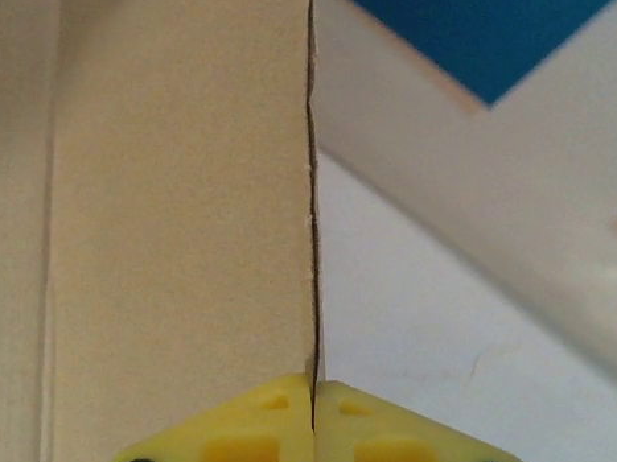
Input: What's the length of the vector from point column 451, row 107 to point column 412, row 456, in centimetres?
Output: ~34 centimetres.
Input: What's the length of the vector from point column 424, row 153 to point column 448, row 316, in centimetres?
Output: ~14 centimetres.
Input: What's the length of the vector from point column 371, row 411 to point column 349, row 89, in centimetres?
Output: ~36 centimetres.
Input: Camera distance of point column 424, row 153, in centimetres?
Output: ~42 centimetres.
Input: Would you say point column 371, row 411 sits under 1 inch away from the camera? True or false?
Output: False.
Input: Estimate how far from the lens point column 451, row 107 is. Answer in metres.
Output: ~0.38 metres.
